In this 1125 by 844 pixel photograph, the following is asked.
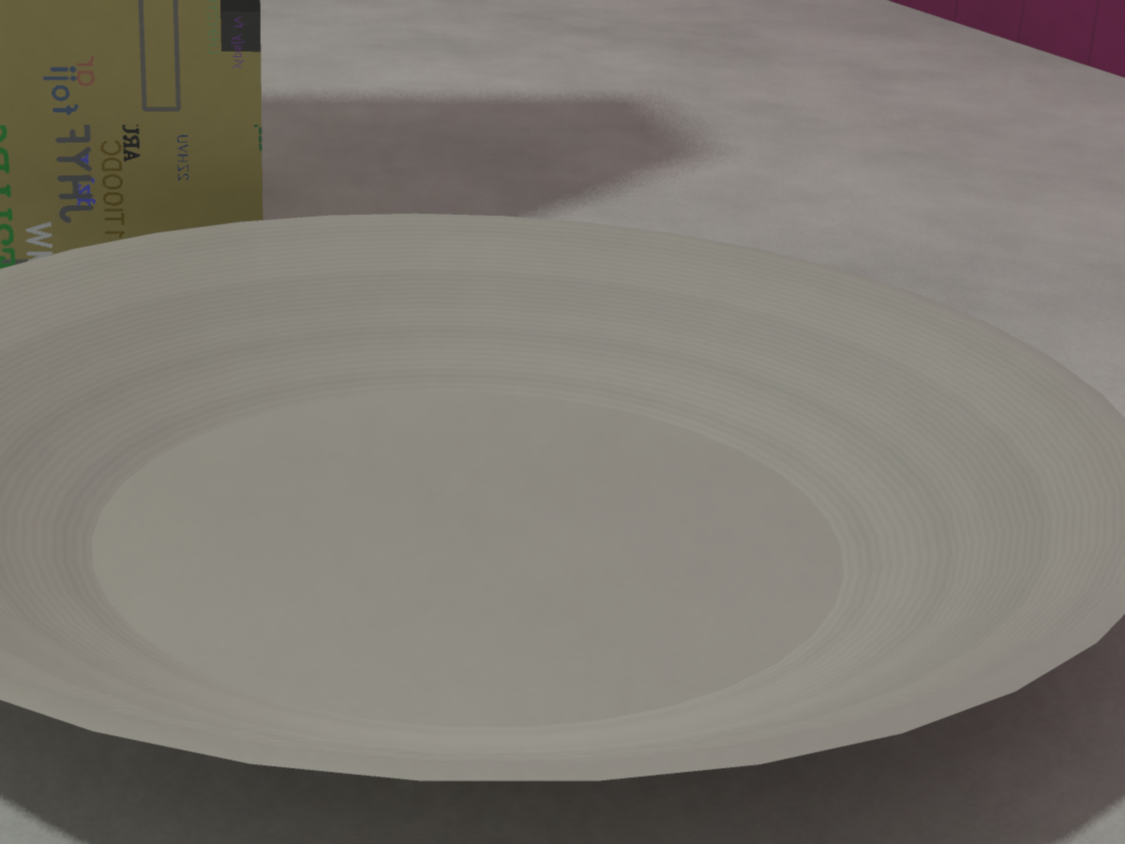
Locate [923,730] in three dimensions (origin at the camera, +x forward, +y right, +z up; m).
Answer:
(0.233, 0.045, -0.039)

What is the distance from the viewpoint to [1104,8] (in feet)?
2.057

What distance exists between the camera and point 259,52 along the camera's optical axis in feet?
1.133

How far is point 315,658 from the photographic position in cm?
23.4

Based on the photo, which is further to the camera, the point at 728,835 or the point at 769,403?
the point at 769,403

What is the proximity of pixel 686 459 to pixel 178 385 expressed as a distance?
0.275 ft

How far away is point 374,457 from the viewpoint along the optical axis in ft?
0.959

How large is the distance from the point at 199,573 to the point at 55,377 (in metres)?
0.057

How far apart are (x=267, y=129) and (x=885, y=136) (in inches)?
6.82

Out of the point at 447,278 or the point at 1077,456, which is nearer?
the point at 1077,456

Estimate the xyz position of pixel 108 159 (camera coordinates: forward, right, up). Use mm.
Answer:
(347, -85, 49)

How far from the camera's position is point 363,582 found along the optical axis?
0.830 feet

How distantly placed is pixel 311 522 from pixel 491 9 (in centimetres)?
44.1

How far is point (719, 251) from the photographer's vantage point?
338 millimetres

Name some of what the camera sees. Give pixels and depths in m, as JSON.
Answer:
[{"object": "plate", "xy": [529, 499], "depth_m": 0.281}]

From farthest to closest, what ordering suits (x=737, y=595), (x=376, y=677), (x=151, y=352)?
1. (x=151, y=352)
2. (x=737, y=595)
3. (x=376, y=677)

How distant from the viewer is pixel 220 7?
341 mm

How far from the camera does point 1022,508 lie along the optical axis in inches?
10.19
